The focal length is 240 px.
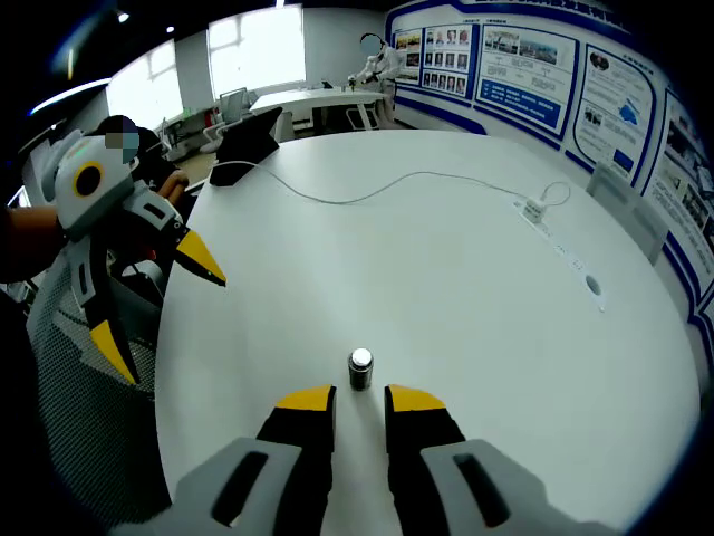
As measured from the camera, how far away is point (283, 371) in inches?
7.05

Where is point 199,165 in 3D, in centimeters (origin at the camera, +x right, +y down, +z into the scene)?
(-232.7, -158.0, 250.3)

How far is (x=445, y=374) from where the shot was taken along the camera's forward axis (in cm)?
17.8

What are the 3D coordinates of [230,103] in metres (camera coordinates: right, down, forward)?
(-1.484, -1.954, 1.807)

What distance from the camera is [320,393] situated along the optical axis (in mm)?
90

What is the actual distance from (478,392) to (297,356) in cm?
15.9

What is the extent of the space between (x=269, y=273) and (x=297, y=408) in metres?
0.20

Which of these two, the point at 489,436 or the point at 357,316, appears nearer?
the point at 489,436

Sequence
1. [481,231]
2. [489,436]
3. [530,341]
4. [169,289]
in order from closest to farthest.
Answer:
[489,436] → [530,341] → [169,289] → [481,231]

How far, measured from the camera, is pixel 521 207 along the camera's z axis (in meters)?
0.36

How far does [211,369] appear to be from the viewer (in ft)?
0.57

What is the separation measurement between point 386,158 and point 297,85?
4.12 meters

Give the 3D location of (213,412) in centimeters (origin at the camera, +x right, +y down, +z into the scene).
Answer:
(-12.7, 11.7, 14.7)

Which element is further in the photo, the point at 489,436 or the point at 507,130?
the point at 507,130

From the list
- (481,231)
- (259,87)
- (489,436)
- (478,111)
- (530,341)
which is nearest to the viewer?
(489,436)

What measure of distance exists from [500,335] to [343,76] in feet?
15.19

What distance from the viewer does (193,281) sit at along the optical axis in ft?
0.79

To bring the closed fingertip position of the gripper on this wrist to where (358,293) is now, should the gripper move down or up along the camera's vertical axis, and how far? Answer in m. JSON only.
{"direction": "up", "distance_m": 0.045}

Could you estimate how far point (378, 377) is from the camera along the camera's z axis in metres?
0.18

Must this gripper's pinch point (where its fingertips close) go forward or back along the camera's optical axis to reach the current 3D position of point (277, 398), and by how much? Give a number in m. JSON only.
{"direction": "forward", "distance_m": 0.038}

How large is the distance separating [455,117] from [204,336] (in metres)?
3.29

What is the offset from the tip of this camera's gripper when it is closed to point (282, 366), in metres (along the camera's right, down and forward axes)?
(-0.071, 0.015, 0.056)

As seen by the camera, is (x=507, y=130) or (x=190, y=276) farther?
(x=507, y=130)

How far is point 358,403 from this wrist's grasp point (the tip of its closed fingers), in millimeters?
54

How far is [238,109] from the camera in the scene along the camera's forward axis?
187.9cm

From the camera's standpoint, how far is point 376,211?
1.073 ft

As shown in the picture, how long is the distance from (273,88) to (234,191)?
13.622 ft
